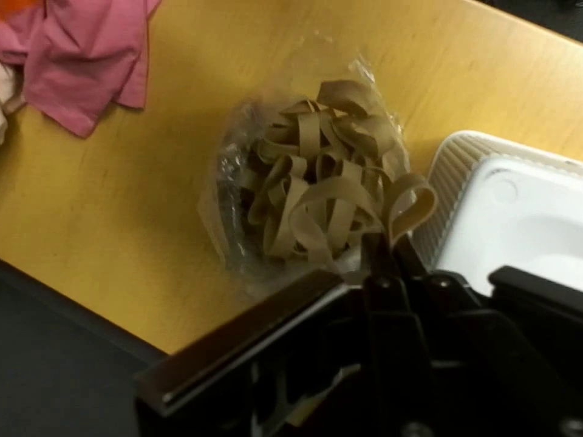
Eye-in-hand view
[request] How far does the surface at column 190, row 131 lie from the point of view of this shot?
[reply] approx. 0.466 metres
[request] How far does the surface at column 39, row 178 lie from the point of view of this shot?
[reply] approx. 0.529 metres
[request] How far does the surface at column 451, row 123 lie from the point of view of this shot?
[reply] approx. 0.395 metres
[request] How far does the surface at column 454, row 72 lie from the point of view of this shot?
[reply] approx. 0.387 metres
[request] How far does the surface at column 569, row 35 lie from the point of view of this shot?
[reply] approx. 0.994 metres
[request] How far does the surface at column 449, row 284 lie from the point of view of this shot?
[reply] approx. 0.127 metres
